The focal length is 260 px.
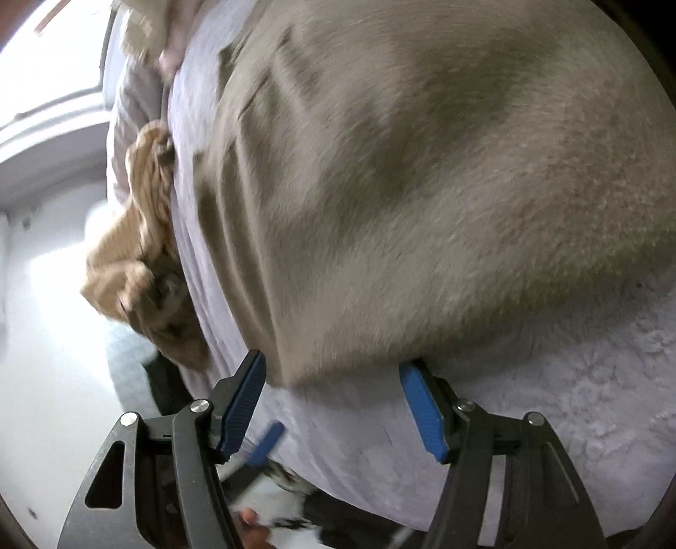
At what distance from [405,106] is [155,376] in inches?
49.21

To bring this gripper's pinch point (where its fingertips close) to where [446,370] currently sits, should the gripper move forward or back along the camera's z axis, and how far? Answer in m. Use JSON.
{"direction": "back", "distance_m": 0.029}

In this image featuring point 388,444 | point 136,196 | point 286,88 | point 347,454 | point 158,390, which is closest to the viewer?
point 286,88

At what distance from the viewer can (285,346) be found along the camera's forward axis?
0.607ft

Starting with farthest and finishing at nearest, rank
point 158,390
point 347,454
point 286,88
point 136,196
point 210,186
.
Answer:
point 158,390 → point 136,196 → point 210,186 → point 347,454 → point 286,88

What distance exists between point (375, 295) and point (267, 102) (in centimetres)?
13.4

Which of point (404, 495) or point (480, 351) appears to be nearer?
point (480, 351)

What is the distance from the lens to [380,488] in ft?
0.548

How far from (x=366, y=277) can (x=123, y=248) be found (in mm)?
728

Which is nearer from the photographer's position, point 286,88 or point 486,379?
point 486,379

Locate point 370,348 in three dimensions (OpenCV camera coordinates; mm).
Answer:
(17, 27, 110)

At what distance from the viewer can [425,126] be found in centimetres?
7.5

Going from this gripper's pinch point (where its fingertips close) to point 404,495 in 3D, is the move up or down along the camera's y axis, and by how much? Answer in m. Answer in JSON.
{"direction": "down", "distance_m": 0.124}

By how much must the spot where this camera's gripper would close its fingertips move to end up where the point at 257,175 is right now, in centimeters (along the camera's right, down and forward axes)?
(-4.8, -10.7, 2.0)

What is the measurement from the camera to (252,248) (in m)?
0.190

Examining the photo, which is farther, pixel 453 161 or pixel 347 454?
pixel 347 454

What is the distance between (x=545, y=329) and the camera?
65mm

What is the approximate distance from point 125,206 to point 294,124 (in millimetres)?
678

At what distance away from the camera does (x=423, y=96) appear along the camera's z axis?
0.227 feet

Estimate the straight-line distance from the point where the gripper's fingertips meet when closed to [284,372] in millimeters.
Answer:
87

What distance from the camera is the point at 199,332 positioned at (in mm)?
569

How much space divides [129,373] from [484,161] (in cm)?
147.6

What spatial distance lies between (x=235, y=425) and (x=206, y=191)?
0.223m

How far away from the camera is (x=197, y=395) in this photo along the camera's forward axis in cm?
74.8

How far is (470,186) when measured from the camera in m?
0.071

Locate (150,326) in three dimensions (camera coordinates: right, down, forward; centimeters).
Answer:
(-42.3, 9.5, 49.5)

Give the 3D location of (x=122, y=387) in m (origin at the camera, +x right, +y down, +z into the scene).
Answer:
(-1.063, 0.517, 0.920)
